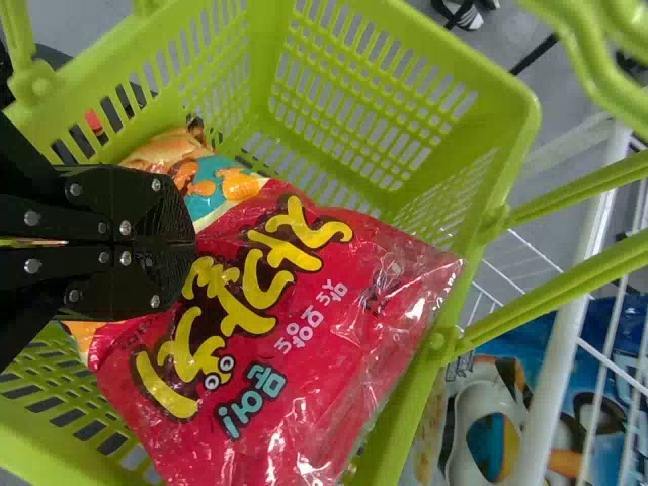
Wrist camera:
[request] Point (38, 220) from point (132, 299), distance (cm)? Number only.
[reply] 4.5
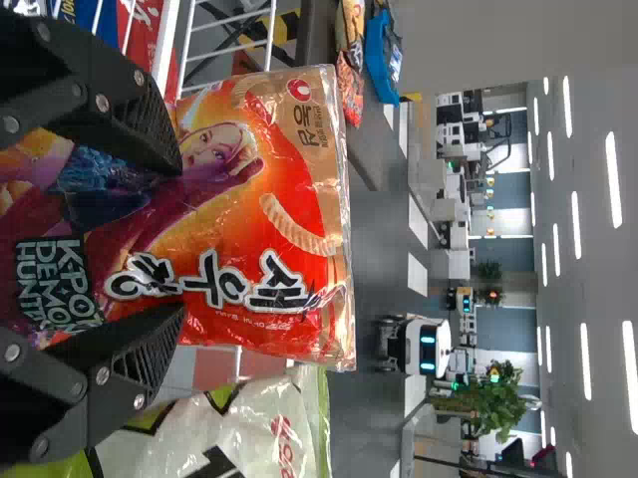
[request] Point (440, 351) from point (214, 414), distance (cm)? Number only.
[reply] 397.3
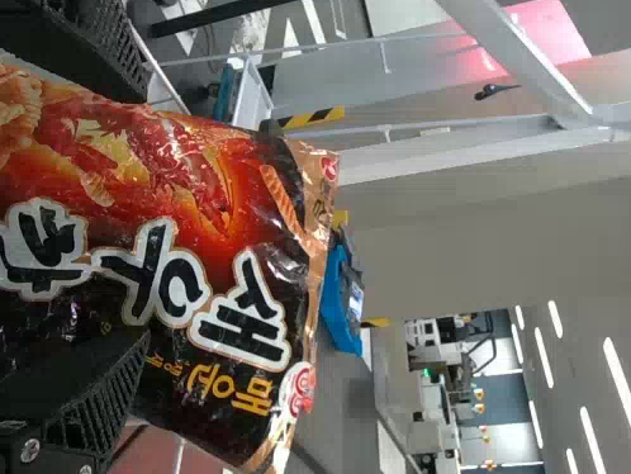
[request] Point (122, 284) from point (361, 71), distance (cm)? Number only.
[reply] 223.6
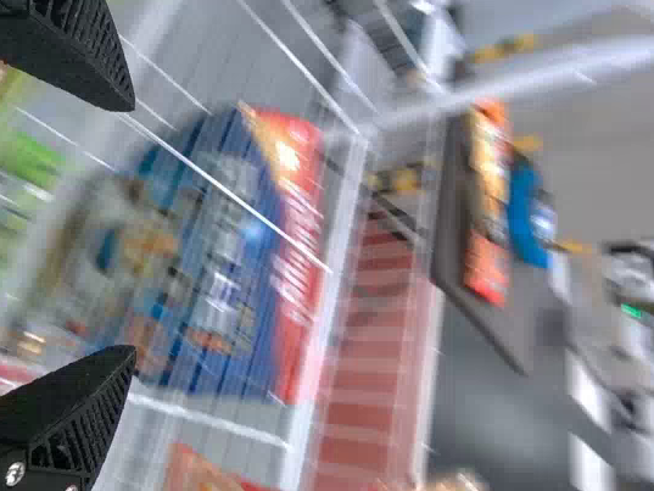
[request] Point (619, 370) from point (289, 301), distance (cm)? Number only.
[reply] 725.5
